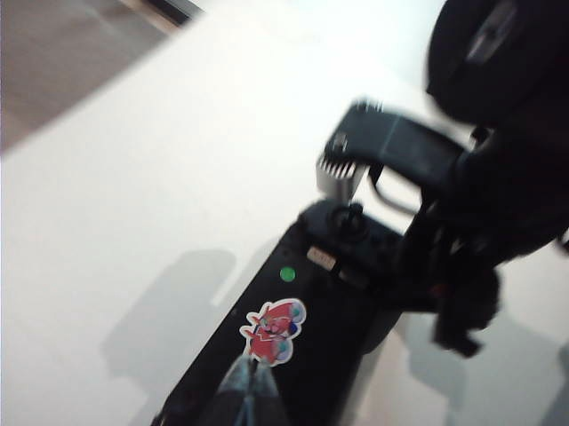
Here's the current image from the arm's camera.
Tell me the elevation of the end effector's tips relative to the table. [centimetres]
The drop is 16.0 centimeters.
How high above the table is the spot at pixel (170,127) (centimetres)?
It's 0.0 centimeters up.
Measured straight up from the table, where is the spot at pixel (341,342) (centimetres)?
It's 3.3 centimeters up.
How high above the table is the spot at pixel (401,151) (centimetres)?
Its height is 12.3 centimeters.
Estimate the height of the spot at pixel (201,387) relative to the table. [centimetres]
It's 2.9 centimeters up.
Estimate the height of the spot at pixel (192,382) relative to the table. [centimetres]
It's 2.8 centimeters up.
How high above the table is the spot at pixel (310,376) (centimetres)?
Its height is 3.2 centimeters.
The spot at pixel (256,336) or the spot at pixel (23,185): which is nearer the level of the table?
It's the spot at pixel (23,185).
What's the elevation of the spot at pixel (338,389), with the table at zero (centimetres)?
It's 3.3 centimeters up.
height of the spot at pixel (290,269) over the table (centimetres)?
It's 2.9 centimeters up.
